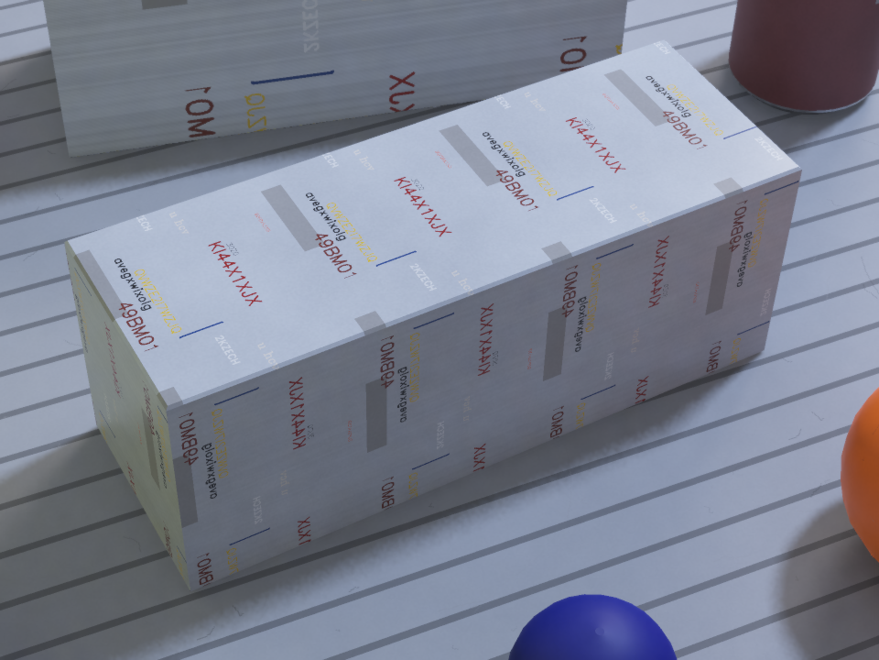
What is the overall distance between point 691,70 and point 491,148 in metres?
0.070

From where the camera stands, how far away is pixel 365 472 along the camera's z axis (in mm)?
488

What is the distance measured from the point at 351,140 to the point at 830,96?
6.58 inches

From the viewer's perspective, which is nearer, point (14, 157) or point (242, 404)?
point (242, 404)

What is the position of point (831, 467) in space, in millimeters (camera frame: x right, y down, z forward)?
(113, 40, 519)

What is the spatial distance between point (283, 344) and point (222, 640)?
8.4 centimetres

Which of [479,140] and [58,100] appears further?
[58,100]

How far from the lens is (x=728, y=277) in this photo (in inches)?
20.26

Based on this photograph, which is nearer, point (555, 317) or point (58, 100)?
point (555, 317)

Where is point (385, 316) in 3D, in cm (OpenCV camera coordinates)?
(-1.4, -0.3, 45.4)

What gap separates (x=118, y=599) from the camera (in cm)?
48.1

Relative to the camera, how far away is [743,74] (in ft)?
2.076

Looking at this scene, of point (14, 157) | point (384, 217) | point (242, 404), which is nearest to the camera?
point (242, 404)

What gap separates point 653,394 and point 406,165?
0.105 metres

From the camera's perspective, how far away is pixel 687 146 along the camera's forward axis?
1.652 ft

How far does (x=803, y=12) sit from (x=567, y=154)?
14.3 cm

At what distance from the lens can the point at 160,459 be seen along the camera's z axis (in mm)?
457

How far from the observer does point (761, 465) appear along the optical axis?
20.42 inches

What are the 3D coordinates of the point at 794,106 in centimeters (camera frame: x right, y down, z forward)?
(12.4, -7.8, 62.7)

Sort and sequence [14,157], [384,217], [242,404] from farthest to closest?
1. [14,157]
2. [384,217]
3. [242,404]

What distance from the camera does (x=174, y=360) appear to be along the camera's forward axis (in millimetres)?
442

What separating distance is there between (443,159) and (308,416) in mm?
87

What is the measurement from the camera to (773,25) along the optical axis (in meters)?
0.609
